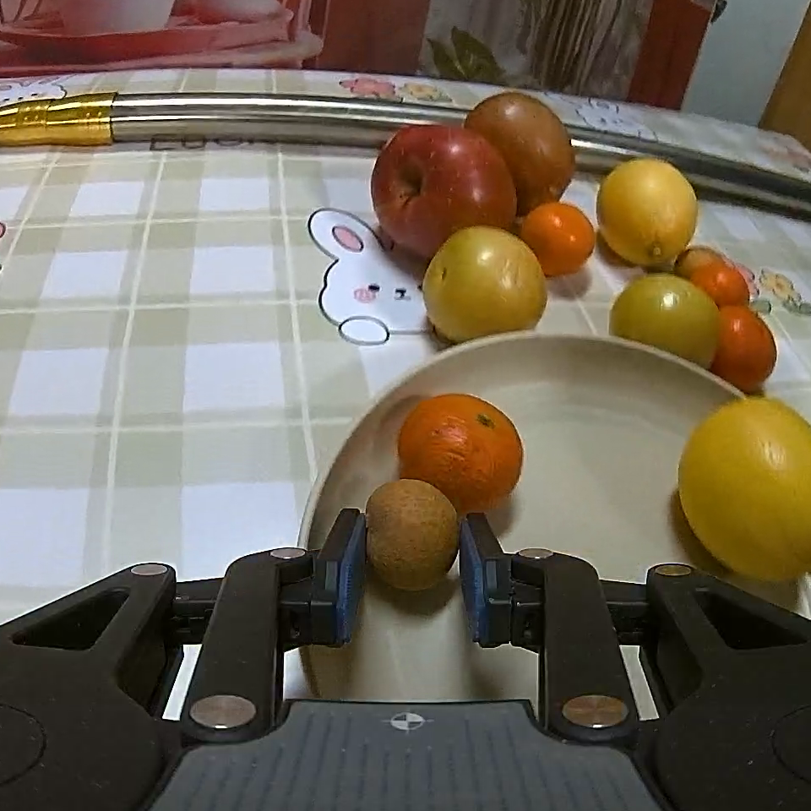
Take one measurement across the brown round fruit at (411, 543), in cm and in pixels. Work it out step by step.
Real size ≈ 2.7 cm
Edges: (411, 480), (411, 590)
Size in the image = 590 - 480 = 110 px
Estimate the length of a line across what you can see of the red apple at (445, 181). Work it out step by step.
Real size ≈ 6.0 cm
Edges: (374, 209), (504, 159)
Size in the image = √((504 - 374)² + (209 - 159)²) = 139 px
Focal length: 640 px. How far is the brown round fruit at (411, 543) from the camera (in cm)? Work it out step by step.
Depth = focal length · real size / size in the image = 640 · 2.7 / 110 = 15.7 cm
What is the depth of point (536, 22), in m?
0.644
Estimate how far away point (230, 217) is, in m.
0.287
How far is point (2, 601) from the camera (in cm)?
14.6
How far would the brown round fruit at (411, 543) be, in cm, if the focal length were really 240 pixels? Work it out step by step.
Depth = focal length · real size / size in the image = 240 · 2.7 / 110 = 5.9 cm
